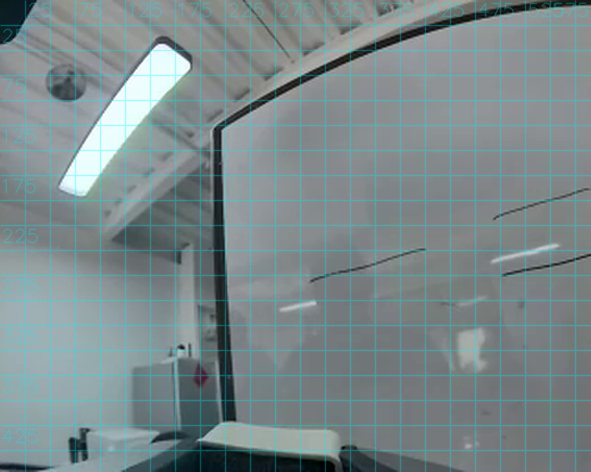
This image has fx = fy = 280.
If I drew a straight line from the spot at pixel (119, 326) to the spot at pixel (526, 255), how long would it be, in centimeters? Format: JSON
{"result_cm": 290.5}
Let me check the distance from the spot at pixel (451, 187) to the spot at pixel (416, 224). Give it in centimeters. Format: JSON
{"result_cm": 5.9}
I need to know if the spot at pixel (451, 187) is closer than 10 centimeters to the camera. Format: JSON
{"result": false}
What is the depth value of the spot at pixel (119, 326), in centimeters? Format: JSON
{"result_cm": 225.5}
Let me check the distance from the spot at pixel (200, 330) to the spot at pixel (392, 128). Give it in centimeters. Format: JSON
{"result_cm": 292.1}
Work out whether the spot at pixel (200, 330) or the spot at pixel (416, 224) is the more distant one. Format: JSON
{"result": "spot at pixel (200, 330)"}
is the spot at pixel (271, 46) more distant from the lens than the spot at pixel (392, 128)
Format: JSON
{"result": true}
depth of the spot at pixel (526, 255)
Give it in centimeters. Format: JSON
{"result_cm": 23.3}
